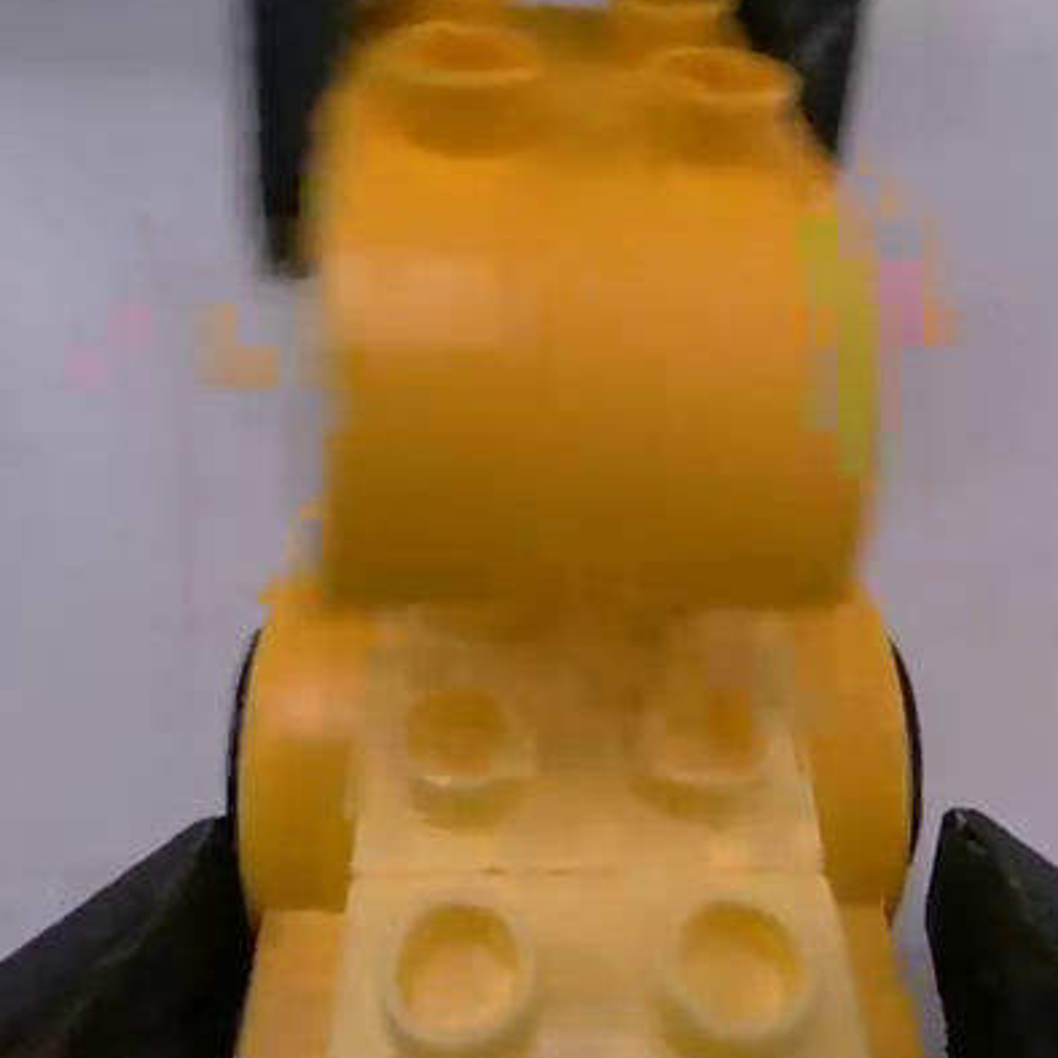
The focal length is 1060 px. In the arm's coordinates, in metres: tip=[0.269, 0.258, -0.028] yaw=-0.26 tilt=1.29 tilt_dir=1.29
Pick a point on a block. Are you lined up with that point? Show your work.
Block: pixel (584, 997)
Going straight down, the gripper lands at: (590, 873)
Error right in the picture ~ -0.002 m
Error up in the picture ~ -0.021 m
Picture right, in the arm's axes = (cos(yaw), sin(yaw)) = (cos(-0.26), sin(-0.26)) = (0.966, -0.257)
Picture up, in the arm's axes = (-sin(yaw), cos(yaw)) = (0.257, 0.966)
Move = error right * picture right + error up * picture up = -0.002 * (0.966, -0.257) + (-0.021) * (0.257, 0.966) = (-0.007, -0.020) m
Target = tip + move = (0.269, 0.258) + (-0.007, -0.020) = (0.262, 0.238) m
Distance to move = sqrt((-0.007)**2 + (-0.020)**2) = 0.021 m
Lined up (within 0.02 m)? 0.021 >= 0.02, so no
